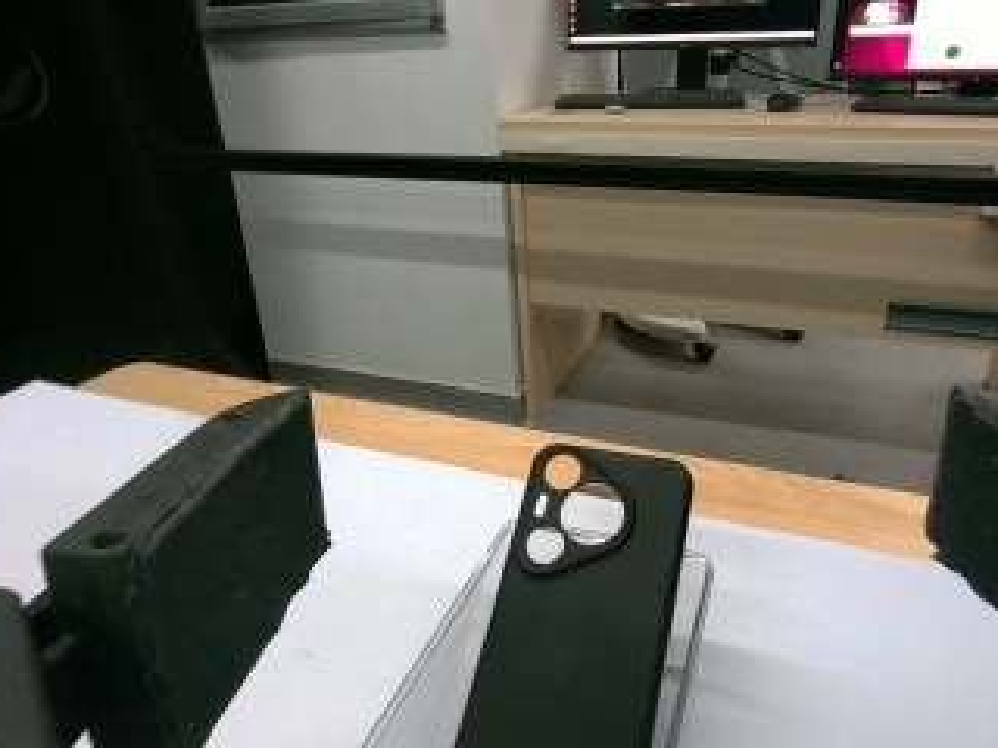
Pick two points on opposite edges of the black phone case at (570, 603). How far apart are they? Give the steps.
Real span ~ 7.4 cm
Opposite edges: (500, 591), (669, 621)
Apparent span = sqrt((669 - 500)**2 + (621 - 591)**2) = 172 px
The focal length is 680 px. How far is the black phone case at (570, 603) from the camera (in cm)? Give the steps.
Depth = focal length * real span / apparent span = 680 * 7.4 / 172 = 29.3 cm
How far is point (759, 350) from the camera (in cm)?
210.9
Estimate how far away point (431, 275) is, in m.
1.656
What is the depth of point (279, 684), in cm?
33.1
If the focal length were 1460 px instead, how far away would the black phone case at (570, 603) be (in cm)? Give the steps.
Depth = focal length * real span / apparent span = 1460 * 7.4 / 172 = 62.8 cm
